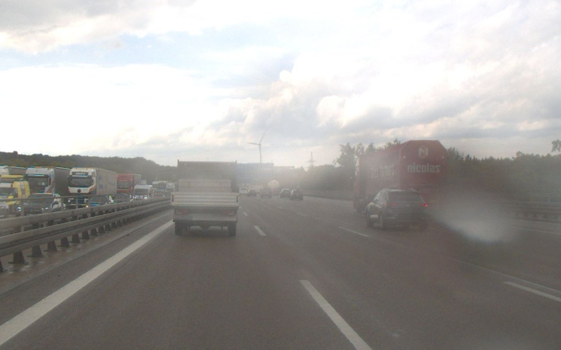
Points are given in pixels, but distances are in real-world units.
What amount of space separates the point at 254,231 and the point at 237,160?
8.99 feet

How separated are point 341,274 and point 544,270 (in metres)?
4.02

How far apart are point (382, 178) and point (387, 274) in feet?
102

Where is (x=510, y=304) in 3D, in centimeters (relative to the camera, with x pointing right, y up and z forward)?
(304, -164, 984)

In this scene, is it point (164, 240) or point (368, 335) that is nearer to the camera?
point (368, 335)

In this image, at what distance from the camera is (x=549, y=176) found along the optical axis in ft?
237

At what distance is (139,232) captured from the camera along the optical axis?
2341 cm

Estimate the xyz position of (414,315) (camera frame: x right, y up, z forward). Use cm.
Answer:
(158, -159, 873)

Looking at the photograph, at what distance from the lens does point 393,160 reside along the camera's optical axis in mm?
38178

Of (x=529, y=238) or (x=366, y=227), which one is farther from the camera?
(x=366, y=227)

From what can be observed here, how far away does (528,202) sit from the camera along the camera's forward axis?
43036 mm

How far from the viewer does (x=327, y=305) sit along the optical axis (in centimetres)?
939

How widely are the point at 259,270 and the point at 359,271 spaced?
1.80 m

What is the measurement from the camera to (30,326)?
7.67 metres

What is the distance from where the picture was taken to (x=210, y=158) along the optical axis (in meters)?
23.3

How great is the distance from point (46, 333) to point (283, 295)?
372 cm

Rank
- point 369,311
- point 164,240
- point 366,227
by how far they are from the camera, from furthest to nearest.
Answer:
point 366,227
point 164,240
point 369,311

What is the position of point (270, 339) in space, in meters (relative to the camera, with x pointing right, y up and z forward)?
(-0.10, -1.55, 7.18)

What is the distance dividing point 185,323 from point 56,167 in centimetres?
6893

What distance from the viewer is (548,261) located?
15381 mm

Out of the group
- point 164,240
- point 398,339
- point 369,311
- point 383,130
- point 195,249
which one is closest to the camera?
point 398,339

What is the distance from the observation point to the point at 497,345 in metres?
7.04

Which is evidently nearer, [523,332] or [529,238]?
[523,332]
